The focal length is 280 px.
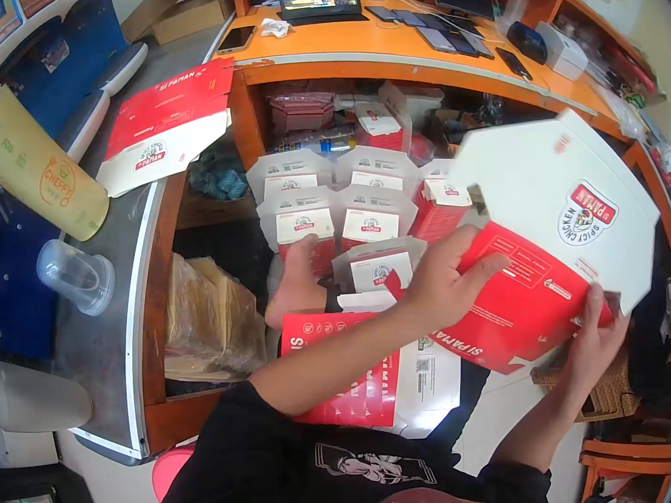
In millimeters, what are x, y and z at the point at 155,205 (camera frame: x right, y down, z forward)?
(-275, -72, 354)

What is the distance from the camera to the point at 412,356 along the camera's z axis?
18.78 inches

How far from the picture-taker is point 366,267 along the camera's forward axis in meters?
0.802

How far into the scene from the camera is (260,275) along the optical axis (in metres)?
1.053

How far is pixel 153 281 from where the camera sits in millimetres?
343

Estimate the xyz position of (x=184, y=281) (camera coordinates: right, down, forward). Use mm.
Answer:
(-274, 54, 448)

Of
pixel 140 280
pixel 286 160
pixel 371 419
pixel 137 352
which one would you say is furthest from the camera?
pixel 286 160

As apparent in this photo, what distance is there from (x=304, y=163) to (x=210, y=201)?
1.331 ft

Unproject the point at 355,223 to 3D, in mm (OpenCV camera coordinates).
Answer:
(65, -89, 893)

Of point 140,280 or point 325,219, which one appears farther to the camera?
point 325,219

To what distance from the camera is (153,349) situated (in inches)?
12.34

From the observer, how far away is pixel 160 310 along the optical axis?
35.6 centimetres

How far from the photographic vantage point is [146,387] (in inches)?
10.75

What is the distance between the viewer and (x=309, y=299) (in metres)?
0.568

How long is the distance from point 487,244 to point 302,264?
432 millimetres

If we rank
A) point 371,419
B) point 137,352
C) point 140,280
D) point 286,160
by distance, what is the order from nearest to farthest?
point 137,352 → point 140,280 → point 371,419 → point 286,160

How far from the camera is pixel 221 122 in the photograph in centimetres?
39.3

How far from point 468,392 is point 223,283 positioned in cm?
58.6

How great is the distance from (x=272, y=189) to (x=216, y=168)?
0.855ft

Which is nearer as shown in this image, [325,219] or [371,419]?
[371,419]

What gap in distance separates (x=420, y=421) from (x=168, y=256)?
1.741 ft

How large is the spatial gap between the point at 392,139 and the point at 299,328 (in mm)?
690
